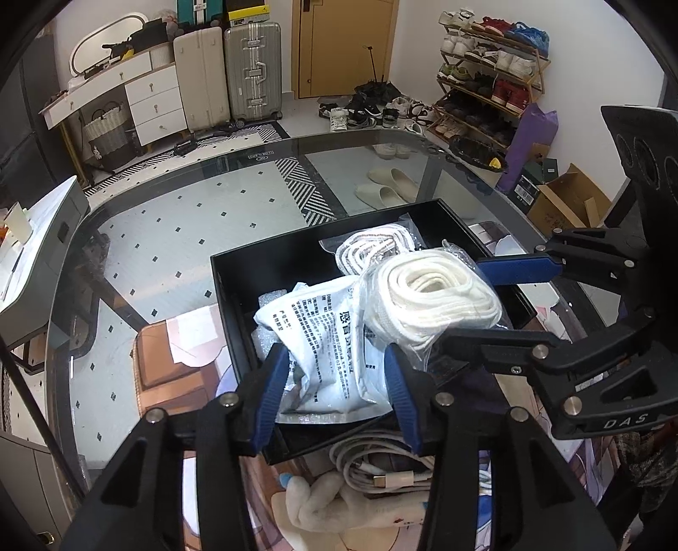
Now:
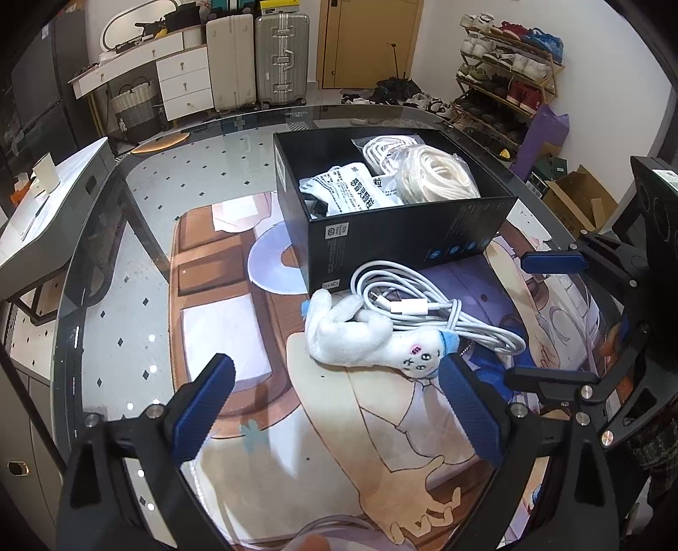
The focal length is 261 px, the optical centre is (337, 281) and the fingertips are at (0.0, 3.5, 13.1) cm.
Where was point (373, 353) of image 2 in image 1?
[356, 526]
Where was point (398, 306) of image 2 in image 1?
[382, 481]
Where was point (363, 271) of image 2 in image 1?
[342, 445]
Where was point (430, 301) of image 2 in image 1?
[417, 471]
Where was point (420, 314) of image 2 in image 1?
[405, 486]
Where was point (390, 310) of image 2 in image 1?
[373, 485]
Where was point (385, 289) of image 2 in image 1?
[368, 454]
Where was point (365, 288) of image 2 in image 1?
[345, 462]
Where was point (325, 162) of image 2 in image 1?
[289, 273]
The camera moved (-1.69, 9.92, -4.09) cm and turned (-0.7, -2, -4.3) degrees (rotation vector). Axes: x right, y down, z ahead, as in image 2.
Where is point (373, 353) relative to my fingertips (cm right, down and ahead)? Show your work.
Same point in image 1: (356, 526)
Lens distortion: too large to triangulate
Depth by eye ≈ 14.3 cm
Right of the camera ≈ 2.1 cm
Down from the camera ≈ 4.1 cm
Offset = (right, down, depth) - fingertips = (2.1, 4.1, 14.3) - (0.0, 3.5, 13.1) = (2.1, 0.6, 1.2) cm
Between the fingers? maybe
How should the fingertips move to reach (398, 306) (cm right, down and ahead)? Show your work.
Same point in image 1: (382, 481)
Lens distortion: too large to triangulate
Depth by eye ≈ 16.0 cm
Right of the camera = (x - centre x) * depth / focal length = (398 - 337) * 16.0 / 261 = 3.7 cm
Down from the camera = (y - centre y) * depth / focal length = (306 - 281) * 16.0 / 261 = 1.5 cm
Offset = (right, down, depth) - fingertips = (3.7, 1.5, 16.0) - (0.0, 3.5, 13.1) = (3.7, -2.0, 2.9) cm
Between the fingers? no
